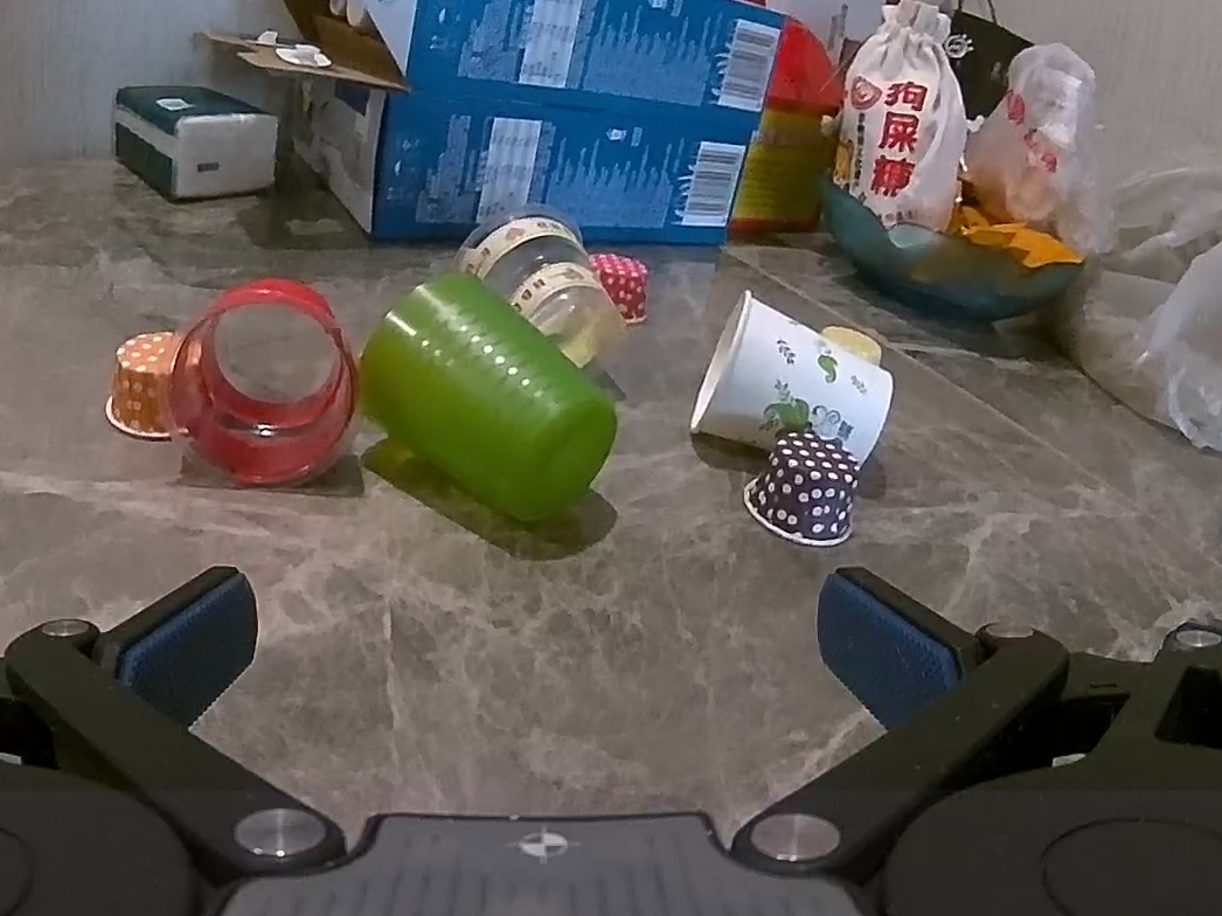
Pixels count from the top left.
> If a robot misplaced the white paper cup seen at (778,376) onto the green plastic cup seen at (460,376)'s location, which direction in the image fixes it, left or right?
right
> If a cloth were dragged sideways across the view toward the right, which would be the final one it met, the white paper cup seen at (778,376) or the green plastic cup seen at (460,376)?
the white paper cup
